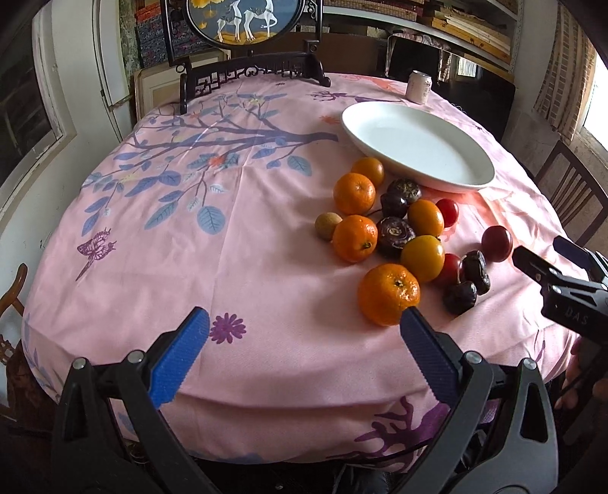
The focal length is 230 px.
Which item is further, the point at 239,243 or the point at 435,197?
the point at 435,197

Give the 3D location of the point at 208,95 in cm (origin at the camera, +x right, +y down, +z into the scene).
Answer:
(-24.3, -36.7, 47.3)

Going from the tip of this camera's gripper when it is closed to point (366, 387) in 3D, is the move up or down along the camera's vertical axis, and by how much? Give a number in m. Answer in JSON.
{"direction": "down", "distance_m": 0.046}

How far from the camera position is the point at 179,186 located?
0.25 meters

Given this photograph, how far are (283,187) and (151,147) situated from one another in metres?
0.29

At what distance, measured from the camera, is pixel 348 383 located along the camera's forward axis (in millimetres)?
110

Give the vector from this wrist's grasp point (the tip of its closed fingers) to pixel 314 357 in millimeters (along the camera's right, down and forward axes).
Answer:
(7, 42, 11)

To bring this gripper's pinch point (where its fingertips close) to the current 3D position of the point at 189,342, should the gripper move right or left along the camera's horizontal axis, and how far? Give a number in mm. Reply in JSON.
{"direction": "left", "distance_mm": 50}

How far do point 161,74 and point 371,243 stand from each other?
151.5cm

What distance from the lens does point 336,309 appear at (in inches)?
6.53

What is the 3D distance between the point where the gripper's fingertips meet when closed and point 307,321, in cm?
3.7

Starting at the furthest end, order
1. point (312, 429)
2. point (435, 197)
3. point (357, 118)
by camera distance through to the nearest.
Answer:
1. point (357, 118)
2. point (435, 197)
3. point (312, 429)

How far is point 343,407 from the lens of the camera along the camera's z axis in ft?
0.36

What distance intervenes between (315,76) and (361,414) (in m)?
0.71

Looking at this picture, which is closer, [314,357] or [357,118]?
[314,357]

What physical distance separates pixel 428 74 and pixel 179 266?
302.1 cm

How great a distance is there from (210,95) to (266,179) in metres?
0.41

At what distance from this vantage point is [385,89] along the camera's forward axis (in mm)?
550

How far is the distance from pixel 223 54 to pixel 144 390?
1417 millimetres

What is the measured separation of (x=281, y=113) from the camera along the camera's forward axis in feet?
1.23

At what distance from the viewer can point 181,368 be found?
0.07 meters

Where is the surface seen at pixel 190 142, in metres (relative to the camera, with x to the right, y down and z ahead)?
(-0.184, -0.161, 0.326)

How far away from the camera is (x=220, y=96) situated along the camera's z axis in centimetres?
45.8

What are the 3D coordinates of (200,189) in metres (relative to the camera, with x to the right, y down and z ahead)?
(-0.119, -0.059, 0.246)

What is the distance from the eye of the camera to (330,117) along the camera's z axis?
35.9 centimetres

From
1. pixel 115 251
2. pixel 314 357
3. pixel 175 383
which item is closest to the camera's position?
pixel 175 383

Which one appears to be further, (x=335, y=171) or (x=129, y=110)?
(x=129, y=110)
